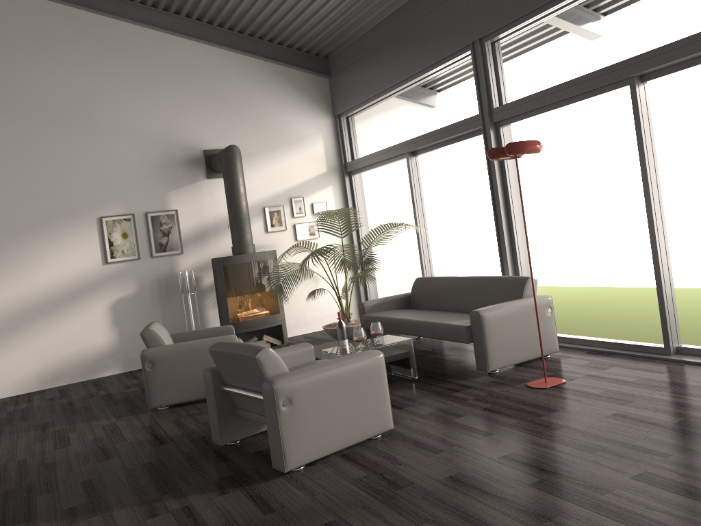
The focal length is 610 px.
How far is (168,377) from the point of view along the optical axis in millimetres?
5264

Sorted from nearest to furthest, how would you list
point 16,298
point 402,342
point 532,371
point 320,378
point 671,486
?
point 671,486
point 320,378
point 532,371
point 402,342
point 16,298

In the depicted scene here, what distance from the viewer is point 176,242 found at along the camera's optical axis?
780cm

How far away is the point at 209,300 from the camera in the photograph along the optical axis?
26.2ft

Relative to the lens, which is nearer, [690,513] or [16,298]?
[690,513]

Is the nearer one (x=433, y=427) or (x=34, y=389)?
(x=433, y=427)

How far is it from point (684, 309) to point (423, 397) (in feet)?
12.3

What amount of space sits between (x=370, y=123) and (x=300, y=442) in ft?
21.6

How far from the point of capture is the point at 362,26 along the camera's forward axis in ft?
25.5

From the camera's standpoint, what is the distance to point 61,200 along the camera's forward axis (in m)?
7.22

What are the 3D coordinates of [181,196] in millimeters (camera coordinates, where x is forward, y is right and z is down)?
(7883, -2202, -553)

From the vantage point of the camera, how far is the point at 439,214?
979 centimetres

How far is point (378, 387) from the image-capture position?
12.4ft

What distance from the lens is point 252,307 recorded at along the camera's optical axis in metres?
7.89

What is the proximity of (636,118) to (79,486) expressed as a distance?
15.5ft

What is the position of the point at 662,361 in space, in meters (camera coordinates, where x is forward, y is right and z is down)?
(4.69, 2.41, 0.94)

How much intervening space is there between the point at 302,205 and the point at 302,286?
1.15m

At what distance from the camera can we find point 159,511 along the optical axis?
314 cm

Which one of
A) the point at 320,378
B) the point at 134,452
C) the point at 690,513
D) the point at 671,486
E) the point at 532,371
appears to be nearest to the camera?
the point at 690,513

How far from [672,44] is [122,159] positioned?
20.0ft

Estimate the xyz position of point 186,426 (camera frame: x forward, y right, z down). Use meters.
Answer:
(4.67, -1.26, 1.44)

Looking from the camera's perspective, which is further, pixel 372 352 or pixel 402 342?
pixel 402 342

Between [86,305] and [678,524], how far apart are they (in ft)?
21.8
